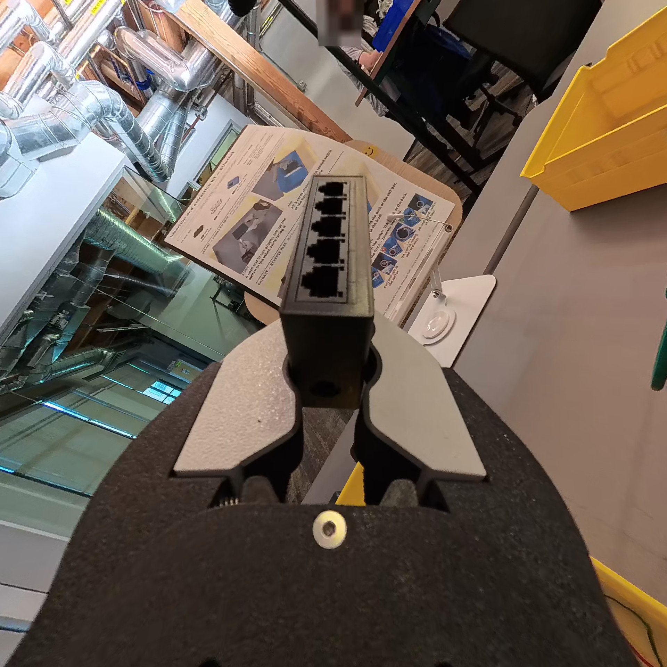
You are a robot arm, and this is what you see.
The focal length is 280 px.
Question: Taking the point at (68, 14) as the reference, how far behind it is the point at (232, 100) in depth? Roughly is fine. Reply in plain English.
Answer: 1.9 m, approximately.

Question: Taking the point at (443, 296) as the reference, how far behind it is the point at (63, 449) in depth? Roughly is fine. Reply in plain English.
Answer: 3.1 m, approximately.

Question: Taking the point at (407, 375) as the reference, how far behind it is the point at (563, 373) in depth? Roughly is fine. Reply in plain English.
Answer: 0.2 m, approximately.

